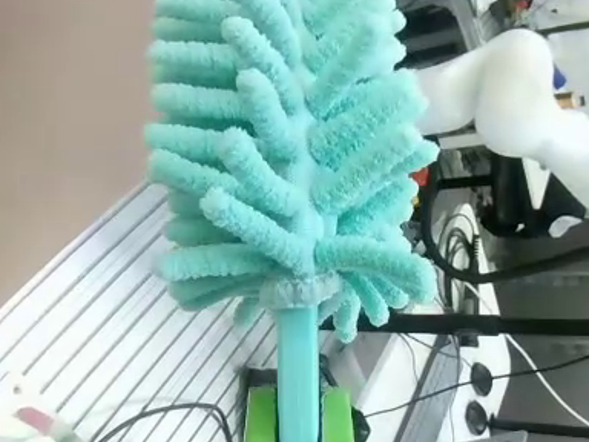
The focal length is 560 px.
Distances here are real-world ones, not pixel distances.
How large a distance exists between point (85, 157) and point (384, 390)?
0.63 metres

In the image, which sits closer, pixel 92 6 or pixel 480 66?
pixel 92 6

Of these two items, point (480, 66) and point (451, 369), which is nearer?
point (480, 66)

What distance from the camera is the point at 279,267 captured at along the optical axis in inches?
5.02

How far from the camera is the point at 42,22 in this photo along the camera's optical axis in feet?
1.49

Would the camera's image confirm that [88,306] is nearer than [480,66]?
Yes

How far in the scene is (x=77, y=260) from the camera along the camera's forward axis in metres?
0.46

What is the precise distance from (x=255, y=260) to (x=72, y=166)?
15.62 inches

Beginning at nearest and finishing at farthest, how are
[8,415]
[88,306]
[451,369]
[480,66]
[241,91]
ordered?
[241,91] → [8,415] → [88,306] → [480,66] → [451,369]

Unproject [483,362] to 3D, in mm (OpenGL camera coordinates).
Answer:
(444, -322, -1214)

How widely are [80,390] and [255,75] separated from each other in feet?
1.34

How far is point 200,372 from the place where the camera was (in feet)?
1.87

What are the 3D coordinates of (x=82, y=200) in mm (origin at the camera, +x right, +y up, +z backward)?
(-190, 21, -475)

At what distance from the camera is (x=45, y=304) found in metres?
0.43

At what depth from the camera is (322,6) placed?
133 millimetres

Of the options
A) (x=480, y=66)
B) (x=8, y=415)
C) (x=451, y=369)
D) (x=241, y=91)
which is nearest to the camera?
(x=241, y=91)

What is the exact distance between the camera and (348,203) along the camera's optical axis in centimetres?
12.9

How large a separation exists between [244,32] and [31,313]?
0.38 metres

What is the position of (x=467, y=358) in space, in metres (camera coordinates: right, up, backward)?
(0.382, -0.296, -1.160)

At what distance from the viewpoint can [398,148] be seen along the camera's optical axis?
125mm

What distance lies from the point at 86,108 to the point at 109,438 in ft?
1.00

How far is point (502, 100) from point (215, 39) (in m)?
0.72

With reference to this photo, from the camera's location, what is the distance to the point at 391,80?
0.13m
